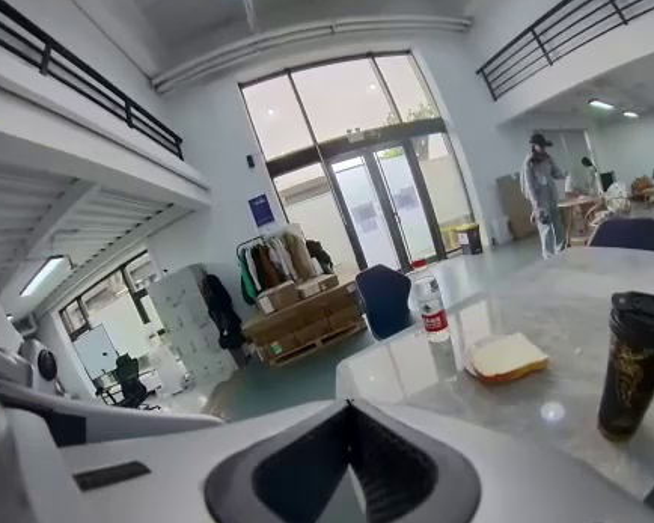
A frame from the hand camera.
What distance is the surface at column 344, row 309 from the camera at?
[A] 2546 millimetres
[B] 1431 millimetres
A

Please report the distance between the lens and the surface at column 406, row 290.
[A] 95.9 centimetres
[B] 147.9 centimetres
B

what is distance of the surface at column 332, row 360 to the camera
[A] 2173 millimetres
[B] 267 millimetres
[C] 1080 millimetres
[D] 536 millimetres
A

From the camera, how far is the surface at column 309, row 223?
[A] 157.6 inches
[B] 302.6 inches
A

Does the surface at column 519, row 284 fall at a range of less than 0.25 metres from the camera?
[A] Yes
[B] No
B

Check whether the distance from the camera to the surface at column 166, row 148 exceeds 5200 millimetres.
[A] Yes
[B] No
B

